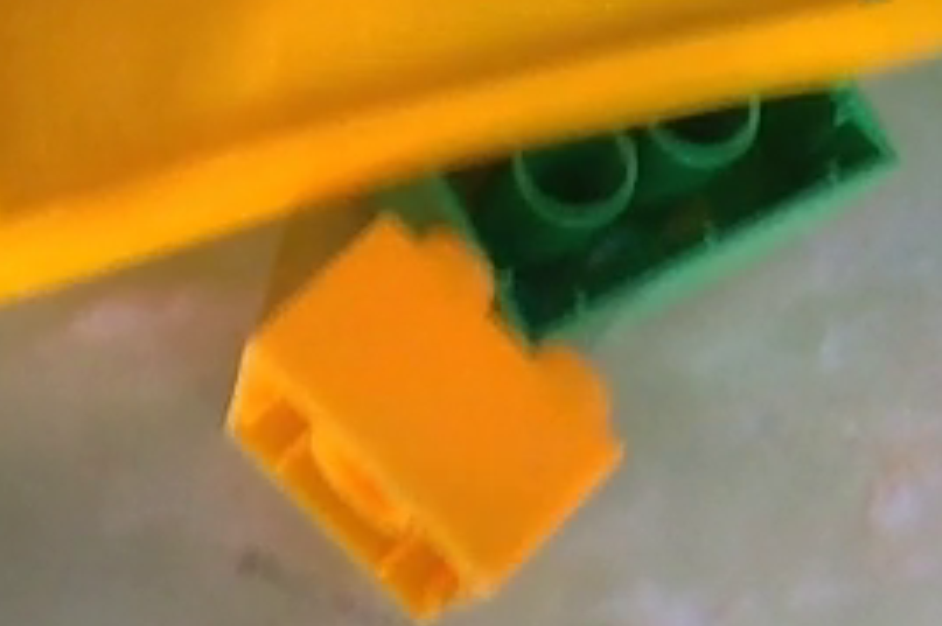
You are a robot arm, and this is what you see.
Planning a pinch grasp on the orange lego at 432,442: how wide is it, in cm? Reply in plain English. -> 3.2 cm or so.
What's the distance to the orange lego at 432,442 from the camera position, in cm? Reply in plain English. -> Somewhere near 12.4 cm.
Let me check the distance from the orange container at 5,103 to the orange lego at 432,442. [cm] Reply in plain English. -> They're about 4.7 cm apart.
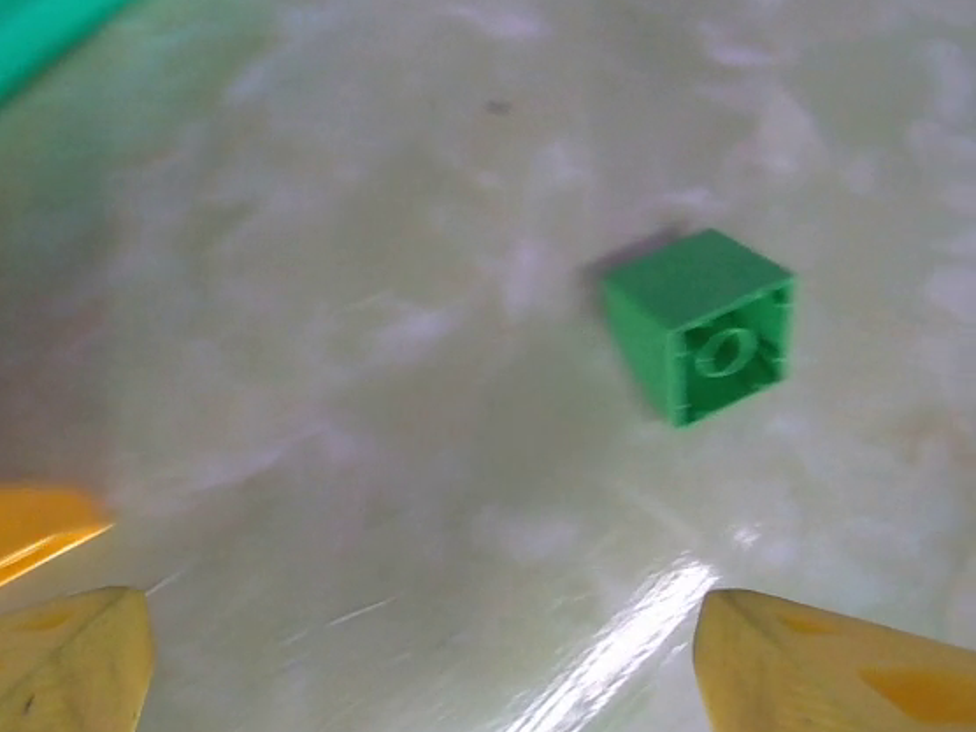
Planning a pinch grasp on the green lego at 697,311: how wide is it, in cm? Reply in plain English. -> 4.0 cm or so.
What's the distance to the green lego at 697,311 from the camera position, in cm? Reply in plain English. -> Somewhere near 15.0 cm.
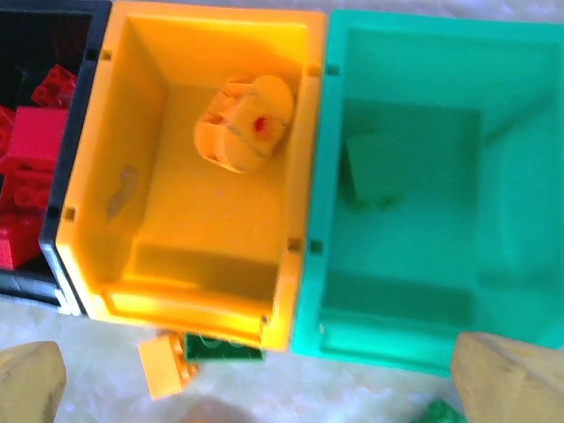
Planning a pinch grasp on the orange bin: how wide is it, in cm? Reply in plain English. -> 12.1 cm or so.
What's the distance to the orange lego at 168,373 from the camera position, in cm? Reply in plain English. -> Somewhere near 22.4 cm.
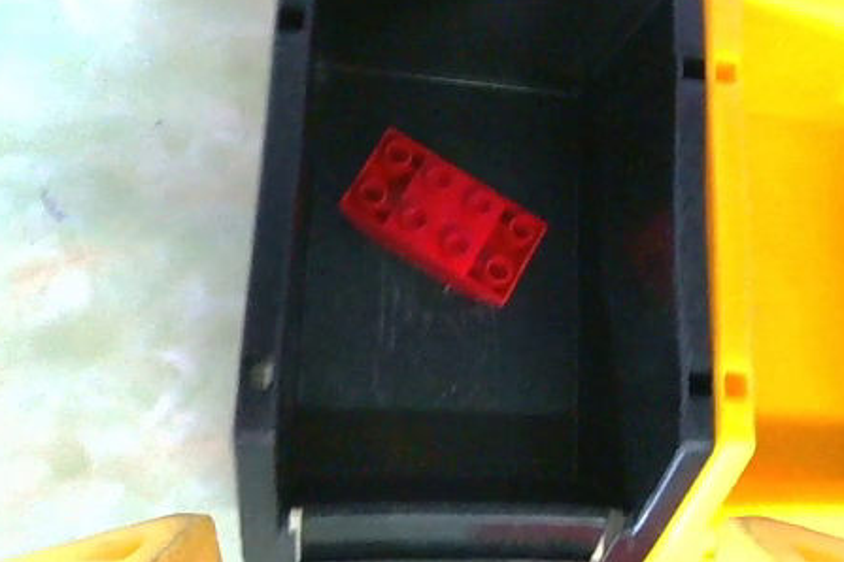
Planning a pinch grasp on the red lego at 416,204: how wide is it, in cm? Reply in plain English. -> 3.4 cm or so.
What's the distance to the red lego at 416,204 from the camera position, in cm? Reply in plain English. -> Somewhere near 24.7 cm.
